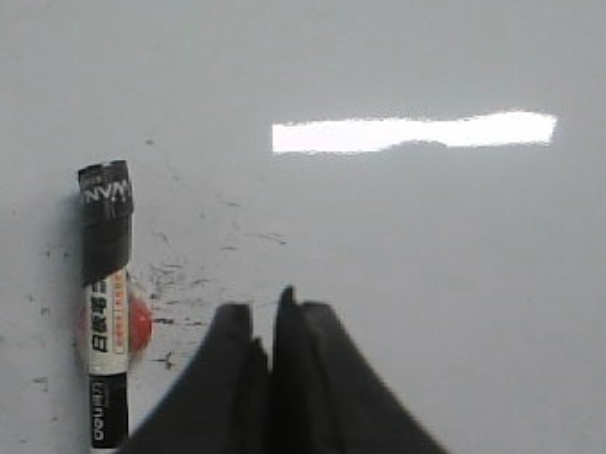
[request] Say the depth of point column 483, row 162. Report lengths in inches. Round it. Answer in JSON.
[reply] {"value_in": 15}
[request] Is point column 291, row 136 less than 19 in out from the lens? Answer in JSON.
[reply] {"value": true}
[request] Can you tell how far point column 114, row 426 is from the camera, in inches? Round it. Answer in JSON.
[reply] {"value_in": 13}
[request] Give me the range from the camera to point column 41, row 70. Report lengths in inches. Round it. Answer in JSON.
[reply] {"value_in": 14}
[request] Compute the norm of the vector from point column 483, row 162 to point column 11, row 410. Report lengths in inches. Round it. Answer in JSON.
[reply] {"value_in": 9}
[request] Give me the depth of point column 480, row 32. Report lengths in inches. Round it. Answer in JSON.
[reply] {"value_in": 15}
